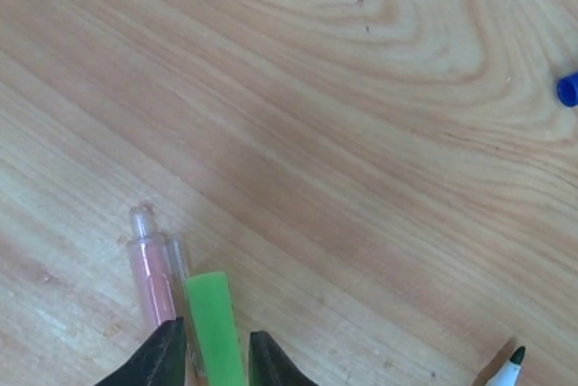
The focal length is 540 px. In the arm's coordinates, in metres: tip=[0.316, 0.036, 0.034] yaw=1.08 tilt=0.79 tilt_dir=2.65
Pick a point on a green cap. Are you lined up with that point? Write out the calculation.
Green cap: at (214, 339)
Where the gripper would land if it went straight down: (215, 330)
Offset right in the image ~ 0.001 m
Offset up in the image ~ -0.003 m
Image right, in the arm's axes = (cos(yaw), sin(yaw)) = (cos(1.08), sin(1.08)) = (0.471, 0.882)
Image up, in the arm's axes = (-sin(yaw), cos(yaw)) = (-0.882, 0.471)
Move = offset right * image right + offset up * image up = 0.001 * (0.471, 0.882) + (-0.003) * (-0.882, 0.471) = (0.003, -0.001) m
Target = tip + move = (0.316, 0.036) + (0.003, -0.001) = (0.319, 0.035) m
Length of the move = sqrt(0.003**2 + (-0.001)**2) = 0.003 m
Lined up (within 0.02 m)? 0.003 < 0.02, so yes
